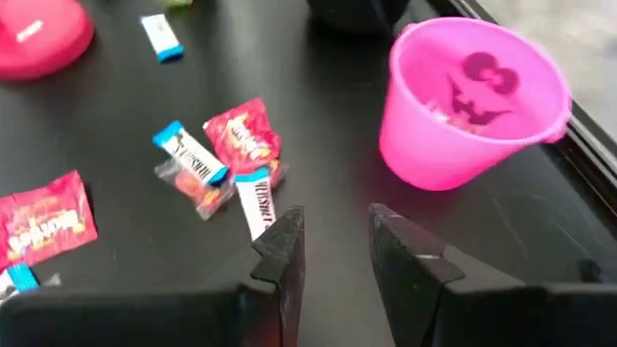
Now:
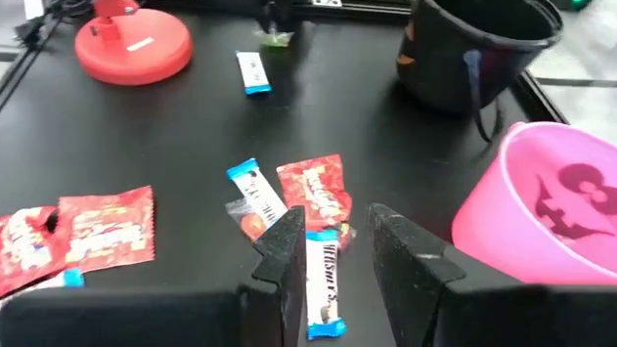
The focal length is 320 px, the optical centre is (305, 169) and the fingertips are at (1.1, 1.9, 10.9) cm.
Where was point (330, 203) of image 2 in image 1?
[258, 145]
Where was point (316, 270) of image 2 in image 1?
[250, 206]
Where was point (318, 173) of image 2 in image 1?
[242, 120]
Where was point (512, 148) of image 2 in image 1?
[408, 53]
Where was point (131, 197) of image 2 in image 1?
[60, 185]
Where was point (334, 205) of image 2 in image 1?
[263, 146]
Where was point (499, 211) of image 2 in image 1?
[411, 125]
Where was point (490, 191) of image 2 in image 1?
[398, 107]
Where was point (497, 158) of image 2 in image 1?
[391, 70]
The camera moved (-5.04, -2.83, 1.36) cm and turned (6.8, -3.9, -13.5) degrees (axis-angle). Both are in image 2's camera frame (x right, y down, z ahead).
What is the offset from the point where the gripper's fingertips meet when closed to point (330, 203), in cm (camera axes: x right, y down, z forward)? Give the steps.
In image 1: (258, 145)
Lens distortion: small
With the camera's turn undone = (258, 145) rotated by (-6.8, 3.9, 13.5) degrees = (282, 175)
Shift in x = 282 - 330 = -48 px
Pixels from centre = 282 - 305 = -23 px
Depth = (focal length · move right - pixels from centre · move ahead) / shift = (320 · (-5.04) - (-23) · 1.36) / (-48) = (-1612.8 - (-31.28)) / (-48) = -1581.52 / (-48) = 32.9 cm
Right of the camera = (x - centre x) · depth / focal length = (330 - 305) · 32.9 / 320 = 2.6 cm
Down from the camera = (y - centre y) · depth / focal length = (203 - 169) · 32.9 / 320 = 3.5 cm
From the fingertips = (right, down, depth) - fingertips = (2.6, 3.5, 32.9) - (1.1, 1.9, 10.9) = (1.5, 1.6, 22.0) cm
Is that point where the fingertips would close? no
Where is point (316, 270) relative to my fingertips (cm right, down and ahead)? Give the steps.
In image 1: (250, 206)
Lens distortion: small
With the camera's turn undone = (250, 206) rotated by (-6.8, 3.9, 13.5) degrees = (260, 233)
Shift in x = 260 - 316 = -56 px
Pixels from centre = 260 - 305 = -45 px
Depth = (focal length · move right - pixels from centre · move ahead) / shift = (320 · (-5.04) - (-45) · 1.36) / (-56) = (-1612.8 - (-61.2)) / (-56) = -1551.6 / (-56) = 27.7 cm
Right of the camera = (x - centre x) · depth / focal length = (316 - 305) · 27.7 / 320 = 1.0 cm
Down from the camera = (y - centre y) · depth / focal length = (270 - 169) · 27.7 / 320 = 8.7 cm
From the fingertips = (right, down, depth) - fingertips = (1.0, 8.7, 27.7) - (1.1, 1.9, 10.9) = (-0.1, 6.8, 16.8) cm
Is that point where the fingertips would close? no
